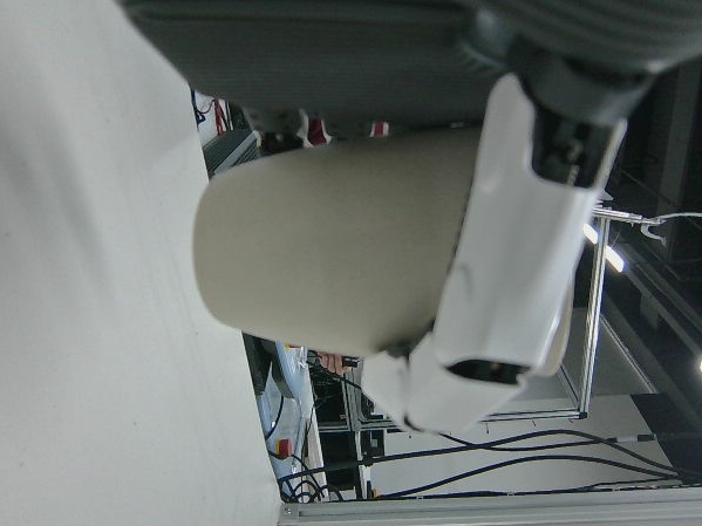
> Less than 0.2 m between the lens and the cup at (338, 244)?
Yes
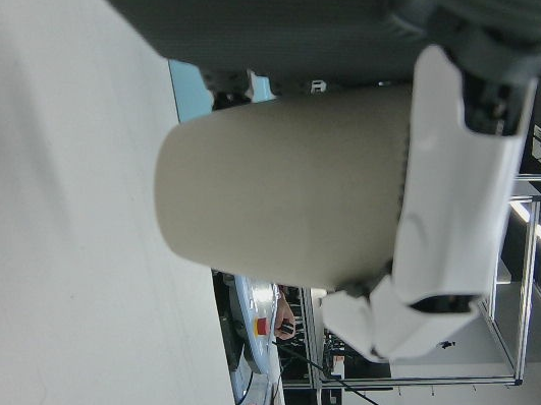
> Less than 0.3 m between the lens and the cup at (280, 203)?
Yes
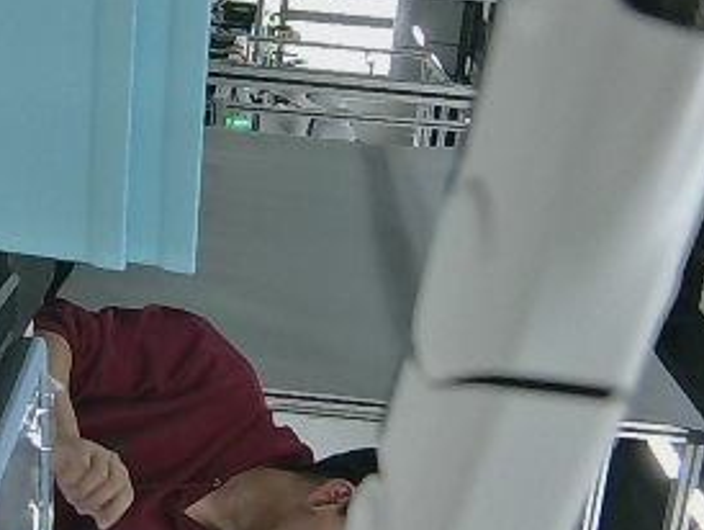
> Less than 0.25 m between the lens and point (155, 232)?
No
